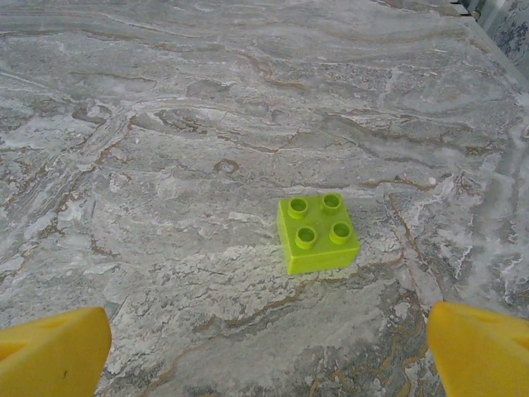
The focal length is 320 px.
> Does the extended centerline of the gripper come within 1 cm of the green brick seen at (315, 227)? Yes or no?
no
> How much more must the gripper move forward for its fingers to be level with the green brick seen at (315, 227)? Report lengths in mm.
Still 61 mm.
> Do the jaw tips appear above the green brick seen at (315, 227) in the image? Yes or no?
No.
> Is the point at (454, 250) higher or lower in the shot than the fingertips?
The point at (454, 250) is higher in the shot.
